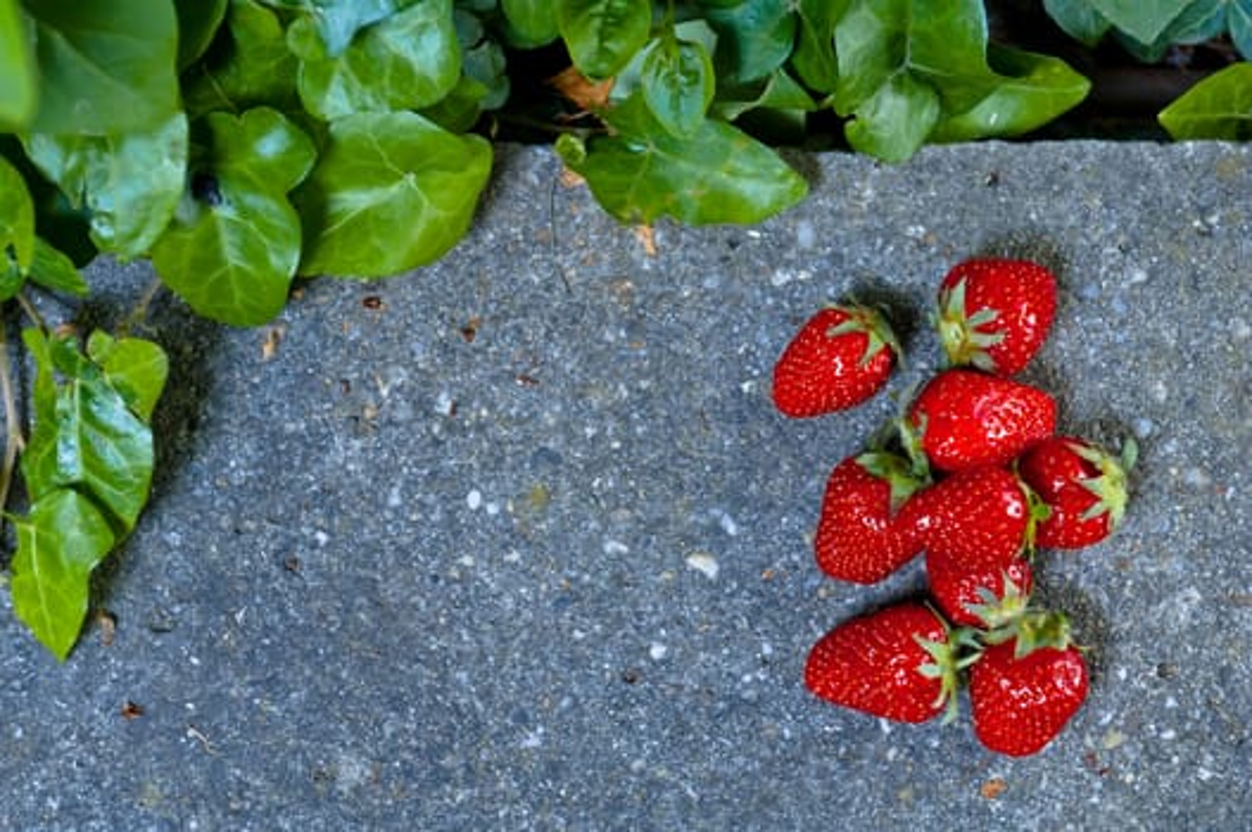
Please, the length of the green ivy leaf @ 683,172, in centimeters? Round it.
6 centimeters

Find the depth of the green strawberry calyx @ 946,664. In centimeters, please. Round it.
56 centimeters

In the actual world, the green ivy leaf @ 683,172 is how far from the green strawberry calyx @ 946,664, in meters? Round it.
0.13 meters

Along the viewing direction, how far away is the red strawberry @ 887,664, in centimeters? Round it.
56 centimeters

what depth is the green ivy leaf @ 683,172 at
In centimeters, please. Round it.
55 centimeters

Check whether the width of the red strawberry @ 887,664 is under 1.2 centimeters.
No

